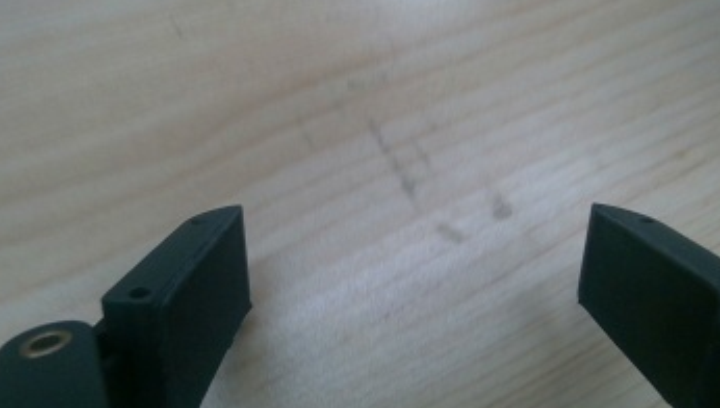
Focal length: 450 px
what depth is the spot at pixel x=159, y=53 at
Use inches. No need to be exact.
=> The camera is 6 in from the spot at pixel x=159, y=53.
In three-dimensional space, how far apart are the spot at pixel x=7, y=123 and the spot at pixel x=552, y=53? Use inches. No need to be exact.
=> Estimated: 7 in.
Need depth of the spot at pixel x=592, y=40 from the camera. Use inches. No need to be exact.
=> I'd say 6 in.
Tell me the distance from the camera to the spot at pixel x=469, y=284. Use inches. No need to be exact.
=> It's 5 in away.
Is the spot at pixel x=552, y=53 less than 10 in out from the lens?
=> yes
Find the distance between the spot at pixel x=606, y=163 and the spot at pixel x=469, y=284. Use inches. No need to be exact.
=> Looks like 2 in.
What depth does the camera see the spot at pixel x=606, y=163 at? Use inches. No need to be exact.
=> Approximately 5 in.
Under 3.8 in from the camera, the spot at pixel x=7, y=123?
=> no
